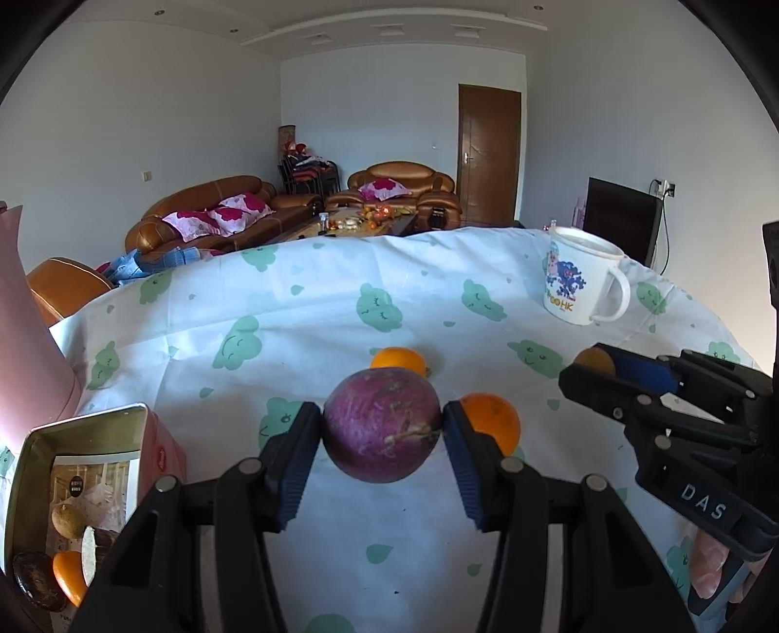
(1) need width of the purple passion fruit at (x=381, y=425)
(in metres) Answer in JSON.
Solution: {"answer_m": 0.044}
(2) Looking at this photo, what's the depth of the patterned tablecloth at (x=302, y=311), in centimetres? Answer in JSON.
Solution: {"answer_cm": 29.5}
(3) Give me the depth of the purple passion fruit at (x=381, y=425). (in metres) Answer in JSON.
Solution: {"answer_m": 0.097}
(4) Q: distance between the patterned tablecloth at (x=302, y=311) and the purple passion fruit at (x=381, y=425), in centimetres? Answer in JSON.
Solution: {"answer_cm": 22.0}
